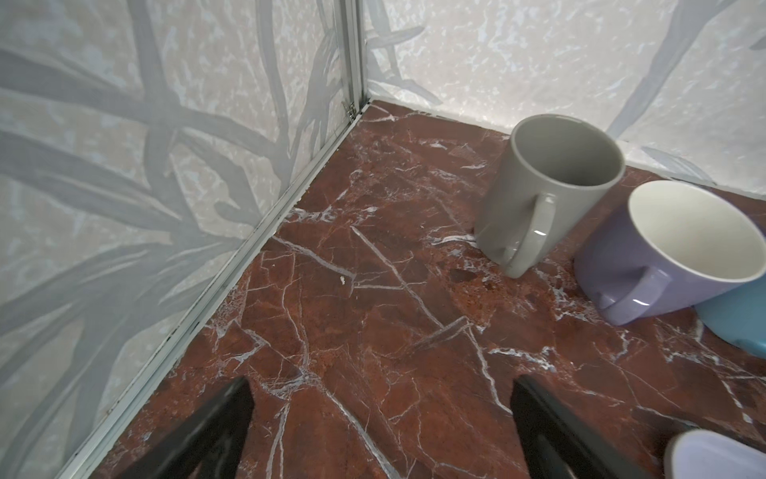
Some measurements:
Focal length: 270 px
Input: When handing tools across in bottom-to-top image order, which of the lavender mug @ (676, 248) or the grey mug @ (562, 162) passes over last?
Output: The grey mug
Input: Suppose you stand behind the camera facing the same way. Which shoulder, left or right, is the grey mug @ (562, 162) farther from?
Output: Left
